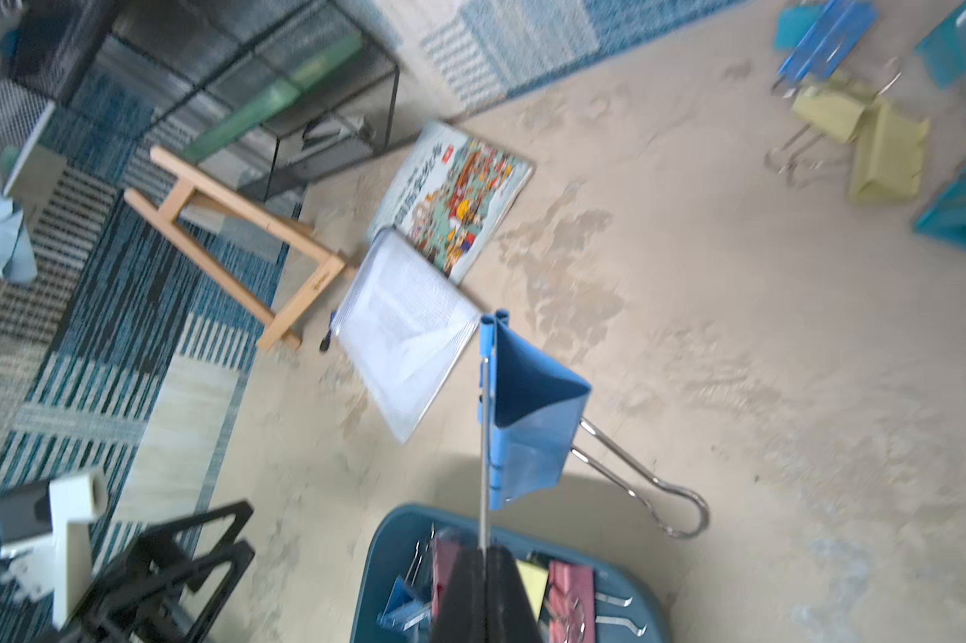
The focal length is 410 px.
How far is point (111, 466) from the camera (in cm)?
64.2
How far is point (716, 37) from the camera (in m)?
0.390
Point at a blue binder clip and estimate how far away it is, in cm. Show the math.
Location: (847, 17)
Opposite edges: (806, 33), (842, 61)
Span in the image = √((842 − 806)² + (61 − 33)²) = 46 px
Physical span ≈ 3.3 cm
Distance from the camera = focal length × physical span / span in the image = 410 × 3.3 / 46 = 29.4 cm
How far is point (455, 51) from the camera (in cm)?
52.4
